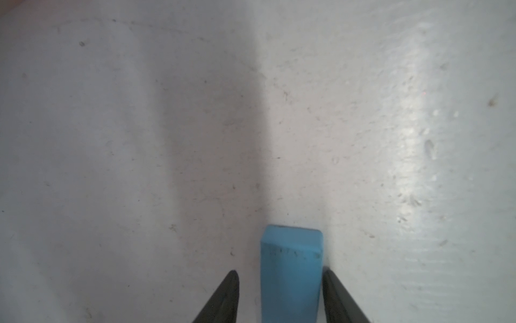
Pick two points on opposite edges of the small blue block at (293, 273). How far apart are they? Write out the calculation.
True size ≈ 2.6 cm
Endpoints: (260, 273), (321, 274)
Apparent size = √((321 − 260)² + (274 − 273)²) = 61 px
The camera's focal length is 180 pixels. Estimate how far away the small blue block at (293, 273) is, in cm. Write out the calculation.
Distance = focal length × true size / apparent size = 180 × 2.6 / 61 = 7.7 cm
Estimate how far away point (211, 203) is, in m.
0.09
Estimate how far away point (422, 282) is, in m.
0.08
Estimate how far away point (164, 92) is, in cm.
8.3
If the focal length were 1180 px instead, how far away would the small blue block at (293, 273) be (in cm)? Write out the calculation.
Distance = focal length × true size / apparent size = 1180 × 2.6 / 61 = 50.3 cm
